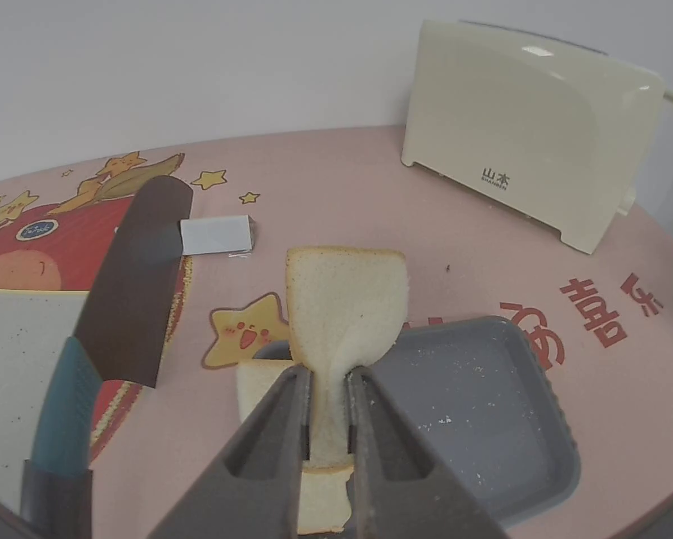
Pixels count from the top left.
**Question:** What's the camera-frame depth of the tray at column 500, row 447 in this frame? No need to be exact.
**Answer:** 127 mm

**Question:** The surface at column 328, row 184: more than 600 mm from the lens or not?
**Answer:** nope

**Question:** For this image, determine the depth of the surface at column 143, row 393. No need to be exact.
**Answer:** 144 mm

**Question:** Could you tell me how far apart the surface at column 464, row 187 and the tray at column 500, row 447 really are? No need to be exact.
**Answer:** 237 mm

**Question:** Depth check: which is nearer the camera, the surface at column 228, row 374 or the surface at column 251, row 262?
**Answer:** the surface at column 228, row 374

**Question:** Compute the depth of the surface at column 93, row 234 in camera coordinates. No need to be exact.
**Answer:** 231 mm

